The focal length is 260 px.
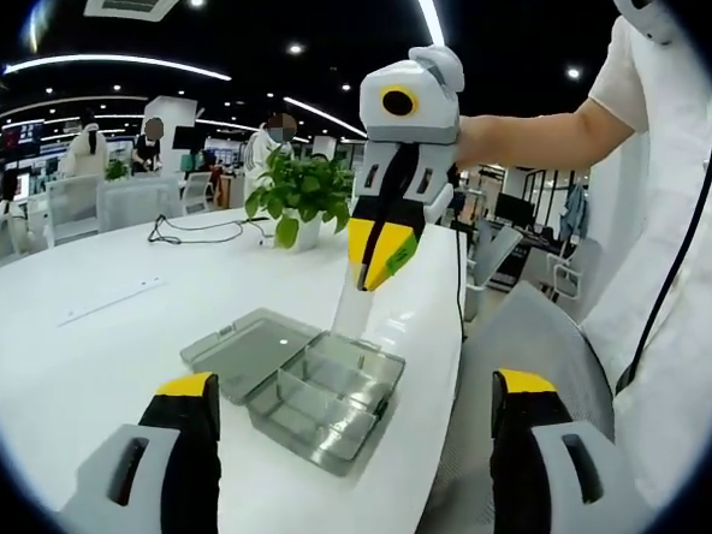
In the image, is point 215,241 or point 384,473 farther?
point 215,241

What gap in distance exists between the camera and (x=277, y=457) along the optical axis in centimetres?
18.4

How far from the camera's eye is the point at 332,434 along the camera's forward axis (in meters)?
0.223

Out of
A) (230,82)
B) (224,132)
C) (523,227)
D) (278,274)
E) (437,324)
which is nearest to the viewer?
(437,324)

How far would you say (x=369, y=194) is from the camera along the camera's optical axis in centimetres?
18.6

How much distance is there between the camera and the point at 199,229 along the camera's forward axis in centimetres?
81.5

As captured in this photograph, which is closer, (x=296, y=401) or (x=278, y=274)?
(x=296, y=401)

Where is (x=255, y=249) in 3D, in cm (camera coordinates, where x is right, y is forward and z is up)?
(-29.8, 71.2, 5.2)

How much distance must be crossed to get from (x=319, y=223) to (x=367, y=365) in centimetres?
56.6

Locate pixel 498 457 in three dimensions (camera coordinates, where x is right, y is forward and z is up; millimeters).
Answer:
(51, 60, -68)

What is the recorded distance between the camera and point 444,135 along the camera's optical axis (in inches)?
6.59

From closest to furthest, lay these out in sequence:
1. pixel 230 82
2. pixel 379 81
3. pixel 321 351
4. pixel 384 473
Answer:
pixel 379 81 → pixel 384 473 → pixel 321 351 → pixel 230 82

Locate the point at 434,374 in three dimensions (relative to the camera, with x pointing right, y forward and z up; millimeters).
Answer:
(116, 337, -158)

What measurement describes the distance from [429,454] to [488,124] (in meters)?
0.363

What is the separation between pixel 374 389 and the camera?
29.8 cm

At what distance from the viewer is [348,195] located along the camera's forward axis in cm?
73.3

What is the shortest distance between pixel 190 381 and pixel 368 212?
6.01 inches

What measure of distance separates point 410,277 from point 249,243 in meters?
0.504

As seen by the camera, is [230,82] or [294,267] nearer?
[294,267]

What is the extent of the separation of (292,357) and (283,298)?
21.9cm

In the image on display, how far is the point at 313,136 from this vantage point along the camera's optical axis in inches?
220.23

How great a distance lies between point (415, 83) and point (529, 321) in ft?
1.067

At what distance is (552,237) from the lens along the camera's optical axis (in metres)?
2.585
